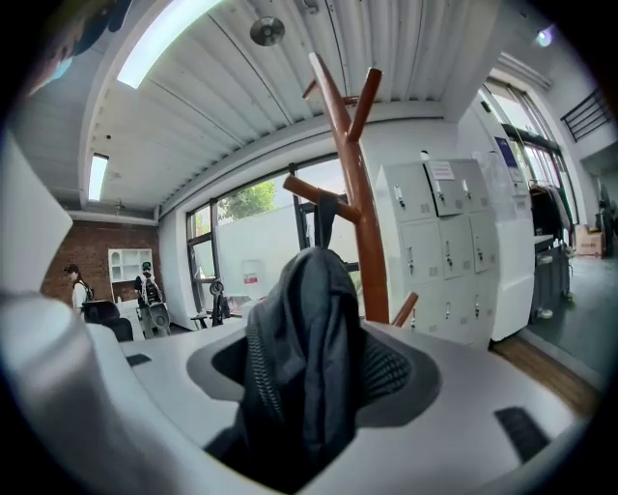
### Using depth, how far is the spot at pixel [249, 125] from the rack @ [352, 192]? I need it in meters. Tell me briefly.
2.04 metres or so.

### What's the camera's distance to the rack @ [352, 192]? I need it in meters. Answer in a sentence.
It's about 0.16 metres away.

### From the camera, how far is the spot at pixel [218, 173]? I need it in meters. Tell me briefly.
Maybe 1.89 metres.

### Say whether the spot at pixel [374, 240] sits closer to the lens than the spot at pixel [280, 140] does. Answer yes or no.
Yes

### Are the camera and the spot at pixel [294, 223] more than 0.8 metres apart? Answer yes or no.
Yes

